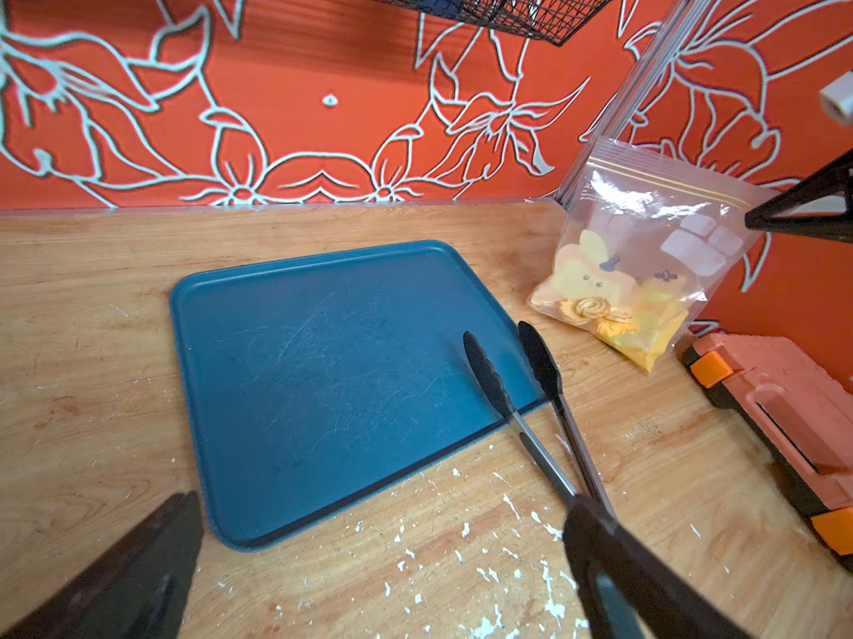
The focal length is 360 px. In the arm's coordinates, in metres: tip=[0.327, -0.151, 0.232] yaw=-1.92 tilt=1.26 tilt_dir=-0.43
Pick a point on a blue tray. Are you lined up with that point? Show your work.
Blue tray: pixel (332, 391)
Where the gripper would land if lowered straight down: (308, 619)
Gap right in the picture ≈ 0.000 m
Gap up in the picture ≈ 0.163 m
Picture right, in the arm's axes = (cos(yaw), sin(yaw)) = (cos(-1.92), sin(-1.92)) = (-0.342, -0.940)
Picture up, in the arm's axes = (-sin(yaw), cos(yaw)) = (0.940, -0.342)
Move = gap right × picture right + gap up × picture up = 0.000 × (-0.342, -0.940) + 0.163 × (0.940, -0.342) = (0.153, -0.056) m
New position = tip + move = (0.327, -0.151) + (0.153, -0.056) = (0.480, -0.207) m
Length of the move = √(0.153² + (-0.056)²) = 0.163 m
Lined up (within 0.02 m)? 0.163 ≥ 0.02, so no
